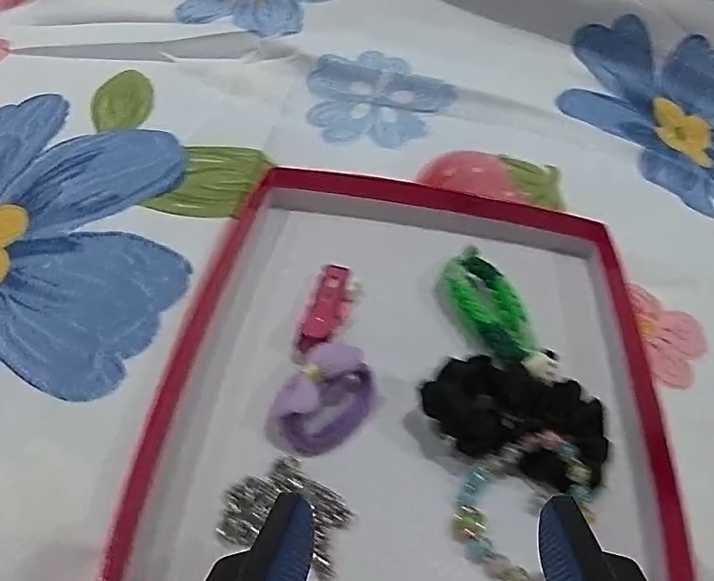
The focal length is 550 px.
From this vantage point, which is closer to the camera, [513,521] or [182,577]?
[182,577]

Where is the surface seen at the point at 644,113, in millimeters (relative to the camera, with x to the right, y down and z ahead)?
(274, -184, 473)

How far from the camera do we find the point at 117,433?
21.1 cm

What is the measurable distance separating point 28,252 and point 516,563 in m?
0.289

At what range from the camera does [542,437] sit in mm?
213

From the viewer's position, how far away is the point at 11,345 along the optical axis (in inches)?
9.01

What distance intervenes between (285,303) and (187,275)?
0.175ft

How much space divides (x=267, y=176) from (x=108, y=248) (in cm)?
10.3

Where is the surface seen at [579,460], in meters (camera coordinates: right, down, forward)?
(0.091, 0.068, 0.206)

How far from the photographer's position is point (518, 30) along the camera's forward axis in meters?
0.471

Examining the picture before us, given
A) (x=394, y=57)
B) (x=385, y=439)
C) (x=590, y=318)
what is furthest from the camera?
(x=394, y=57)

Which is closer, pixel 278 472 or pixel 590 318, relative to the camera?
pixel 278 472

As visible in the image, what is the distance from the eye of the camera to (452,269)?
0.294 metres

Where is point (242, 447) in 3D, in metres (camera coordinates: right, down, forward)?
(-0.048, 0.063, 0.219)

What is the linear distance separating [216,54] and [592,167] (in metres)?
0.305

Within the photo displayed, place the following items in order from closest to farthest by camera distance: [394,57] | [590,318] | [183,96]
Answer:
[590,318] < [183,96] < [394,57]

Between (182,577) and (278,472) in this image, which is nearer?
(182,577)

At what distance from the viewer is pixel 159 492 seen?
194 mm

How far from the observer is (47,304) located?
0.814 feet

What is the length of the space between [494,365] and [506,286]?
62 mm

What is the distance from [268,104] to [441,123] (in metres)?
0.130

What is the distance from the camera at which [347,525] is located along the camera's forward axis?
200mm

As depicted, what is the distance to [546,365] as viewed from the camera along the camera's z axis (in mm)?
250
